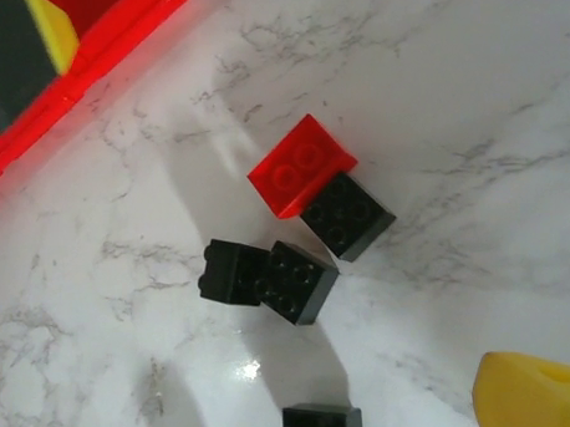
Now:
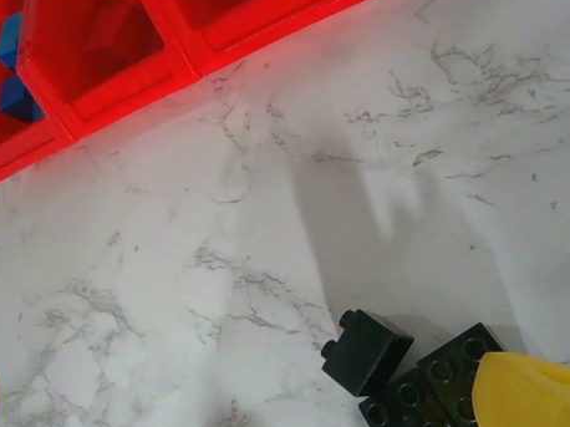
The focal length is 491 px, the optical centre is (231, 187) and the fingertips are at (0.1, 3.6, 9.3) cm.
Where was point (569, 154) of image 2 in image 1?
[343, 79]
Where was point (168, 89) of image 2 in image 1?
[51, 119]
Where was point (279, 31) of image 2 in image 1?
[122, 47]
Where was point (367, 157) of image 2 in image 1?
[212, 126]
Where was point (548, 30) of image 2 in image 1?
out of view
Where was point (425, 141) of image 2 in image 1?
[249, 101]
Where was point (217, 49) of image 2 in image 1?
[78, 74]
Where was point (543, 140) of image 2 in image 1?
[324, 74]
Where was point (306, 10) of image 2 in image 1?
[137, 24]
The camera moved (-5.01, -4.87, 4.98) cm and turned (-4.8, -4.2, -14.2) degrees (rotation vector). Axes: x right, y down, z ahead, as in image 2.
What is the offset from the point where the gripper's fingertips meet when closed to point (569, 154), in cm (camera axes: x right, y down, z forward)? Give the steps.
Same point in image 1: (343, 79)
Lens distortion: small
Without the rotation = (343, 79) rotated by (4.8, 4.2, 14.2) degrees = (413, 69)
Parallax in x = 413 - 569 = -156 px
Pixels from centre = 413 - 231 = 182 px
Depth = (focal length × move right - pixels from centre × move ahead) / parallax = (491 × (-5.01) - 182 × 4.98) / (-156) = (-2459.91 - 906.36) / (-156) = -3366.27 / (-156) = 21.6 cm
Right of the camera ≈ 15.1 cm
Down from the camera ≈ -1.4 cm
From the fingertips = (right, down, depth) - fingertips = (15.1, -1.4, 21.6) - (0.1, 3.6, 9.3) = (15.0, -5.0, 12.3) cm
If I closed now, would that point be between the fingertips? no
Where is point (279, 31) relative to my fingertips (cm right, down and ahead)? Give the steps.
Same point in image 1: (122, 47)
Lens distortion: small
Without the rotation = (122, 47) rotated by (4.8, 4.2, 14.2) degrees = (199, -15)
Parallax in x = 199 - 279 = -80 px
Pixels from centre = 199 - 231 = -32 px
Depth = (focal length × move right - pixels from centre × move ahead) / parallax = (491 × (-5.01) - (-32) × 4.98) / (-80) = (-2459.91 - (-159.36)) / (-80) = -2300.55 / (-80) = 28.8 cm
Right of the camera = (x - centre x) × depth / focal length = (279 - 231) × 28.8 / 491 = 2.8 cm
Down from the camera = (y - centre y) × depth / focal length = (31 - 187) × 28.8 / 491 = -9.2 cm
From the fingertips = (right, down, depth) - fingertips = (2.8, -9.2, 28.8) - (0.1, 3.6, 9.3) = (2.7, -12.8, 19.5) cm
If I closed now, would that point be between the fingertips? no
